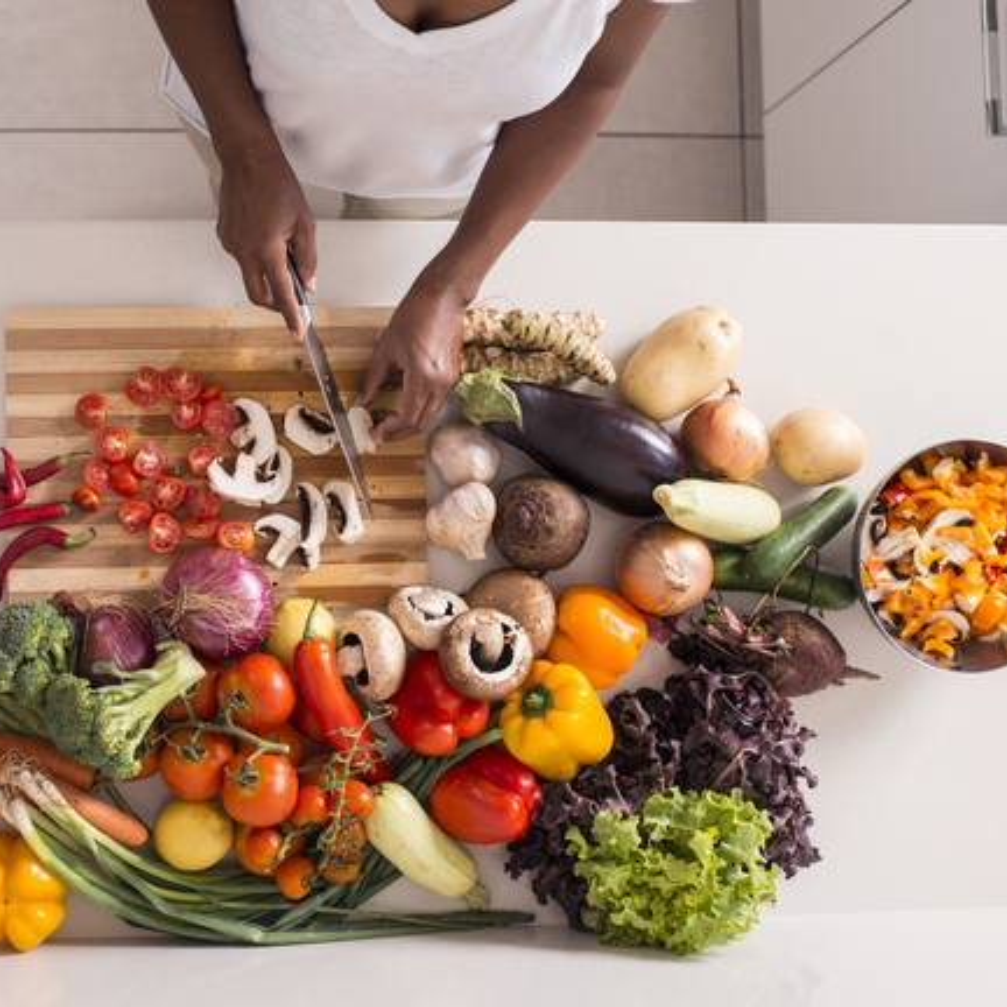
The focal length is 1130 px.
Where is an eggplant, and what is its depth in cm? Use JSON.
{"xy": [576, 439], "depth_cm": 97.5}
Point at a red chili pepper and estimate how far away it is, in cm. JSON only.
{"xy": [334, 705], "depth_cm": 94.1}
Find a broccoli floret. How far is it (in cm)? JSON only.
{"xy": [117, 709], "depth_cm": 89.5}
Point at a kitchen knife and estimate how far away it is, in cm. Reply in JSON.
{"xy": [329, 388], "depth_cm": 97.9}
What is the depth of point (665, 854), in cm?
90.9
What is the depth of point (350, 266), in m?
1.04
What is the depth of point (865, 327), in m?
1.07
